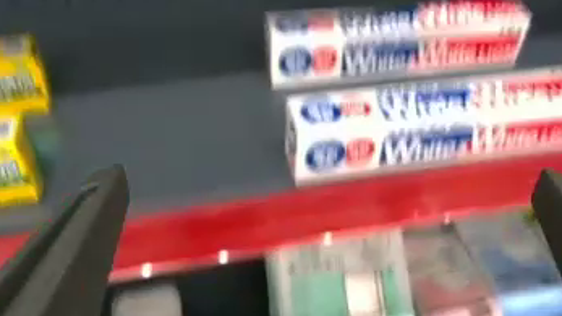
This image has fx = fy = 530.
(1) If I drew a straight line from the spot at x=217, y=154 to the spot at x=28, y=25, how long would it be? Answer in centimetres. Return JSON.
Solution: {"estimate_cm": 27.0}
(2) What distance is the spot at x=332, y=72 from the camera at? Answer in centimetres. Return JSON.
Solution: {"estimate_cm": 42.7}
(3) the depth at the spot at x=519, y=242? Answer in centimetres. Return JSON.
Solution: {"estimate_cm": 75.6}
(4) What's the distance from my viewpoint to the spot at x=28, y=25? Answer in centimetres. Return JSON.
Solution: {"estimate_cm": 51.6}
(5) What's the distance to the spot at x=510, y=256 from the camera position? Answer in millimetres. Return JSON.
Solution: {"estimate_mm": 735}
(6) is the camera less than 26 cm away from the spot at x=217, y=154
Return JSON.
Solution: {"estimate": false}
